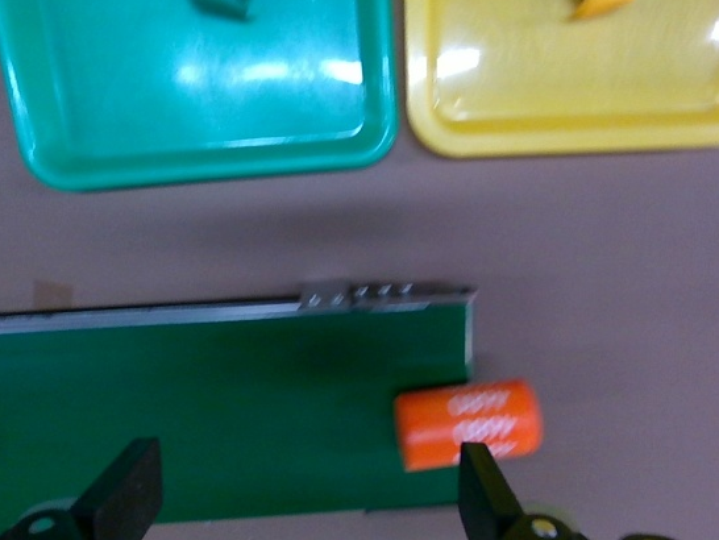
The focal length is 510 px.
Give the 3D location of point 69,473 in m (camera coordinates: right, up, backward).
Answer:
(-0.198, -0.139, -0.340)

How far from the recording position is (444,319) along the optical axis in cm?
33.1

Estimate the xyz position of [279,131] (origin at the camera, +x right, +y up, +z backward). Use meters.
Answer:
(-0.057, 0.099, -0.360)

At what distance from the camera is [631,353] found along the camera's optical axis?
418 millimetres

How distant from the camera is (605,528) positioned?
1.508ft

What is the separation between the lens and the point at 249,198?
371 mm

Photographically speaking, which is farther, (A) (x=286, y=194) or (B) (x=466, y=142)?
(A) (x=286, y=194)

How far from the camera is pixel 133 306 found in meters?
0.386

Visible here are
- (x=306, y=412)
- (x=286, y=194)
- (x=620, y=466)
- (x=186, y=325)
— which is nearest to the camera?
(x=186, y=325)

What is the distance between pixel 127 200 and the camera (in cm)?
36.7

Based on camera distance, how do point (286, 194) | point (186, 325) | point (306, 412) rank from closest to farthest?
point (186, 325), point (306, 412), point (286, 194)

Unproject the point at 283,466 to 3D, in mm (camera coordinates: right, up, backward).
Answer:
(-52, -135, -348)

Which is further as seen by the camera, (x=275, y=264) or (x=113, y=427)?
(x=275, y=264)

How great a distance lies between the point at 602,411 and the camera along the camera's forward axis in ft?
1.409

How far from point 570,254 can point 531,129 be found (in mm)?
105

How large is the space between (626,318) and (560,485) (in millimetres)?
158

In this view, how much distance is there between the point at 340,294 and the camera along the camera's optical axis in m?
0.349

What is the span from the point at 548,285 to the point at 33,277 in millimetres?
394

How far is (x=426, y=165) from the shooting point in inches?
14.64

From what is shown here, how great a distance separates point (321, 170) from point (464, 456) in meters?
0.261

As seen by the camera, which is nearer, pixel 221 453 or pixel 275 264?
pixel 221 453

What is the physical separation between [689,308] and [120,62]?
46.7 centimetres

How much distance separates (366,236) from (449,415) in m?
0.141
